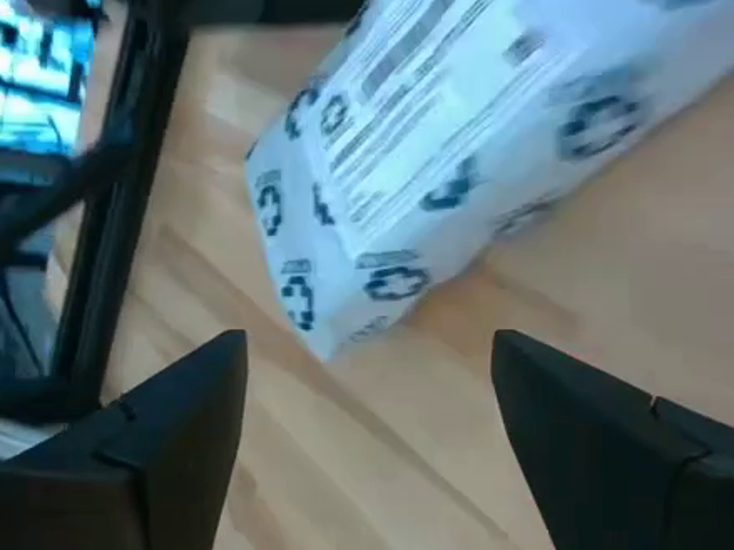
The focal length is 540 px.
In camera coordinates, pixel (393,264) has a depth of 19.7 cm.
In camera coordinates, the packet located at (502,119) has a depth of 16.7 cm.
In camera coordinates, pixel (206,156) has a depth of 35.4 cm.
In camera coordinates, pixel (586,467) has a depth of 7.8 cm.
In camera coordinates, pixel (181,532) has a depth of 7.0 cm.
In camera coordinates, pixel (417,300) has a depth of 23.2 cm.
